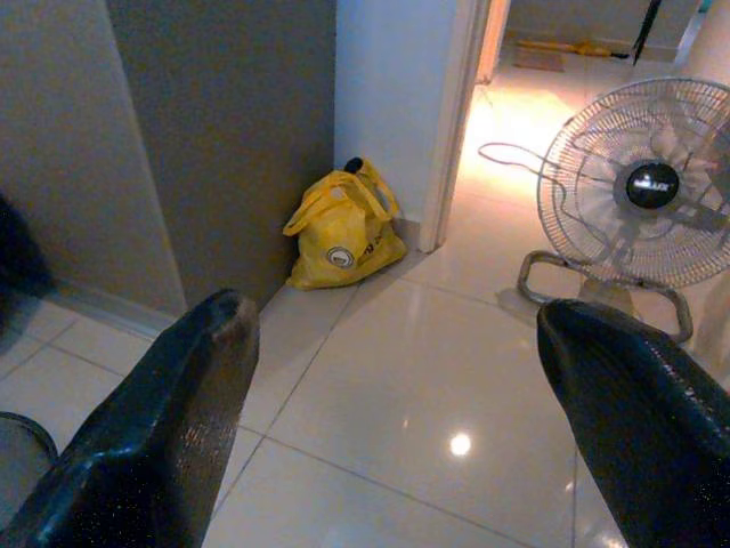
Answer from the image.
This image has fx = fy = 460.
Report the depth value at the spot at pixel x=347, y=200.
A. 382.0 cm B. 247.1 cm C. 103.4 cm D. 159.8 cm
C.
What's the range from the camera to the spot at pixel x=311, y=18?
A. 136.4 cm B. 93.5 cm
B.
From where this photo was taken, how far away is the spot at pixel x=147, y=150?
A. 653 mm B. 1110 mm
A.
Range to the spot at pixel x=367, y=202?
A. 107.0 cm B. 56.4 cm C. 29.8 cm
A.
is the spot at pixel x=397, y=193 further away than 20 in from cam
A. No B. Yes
B.
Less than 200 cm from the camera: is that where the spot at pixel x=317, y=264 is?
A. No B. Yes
B.
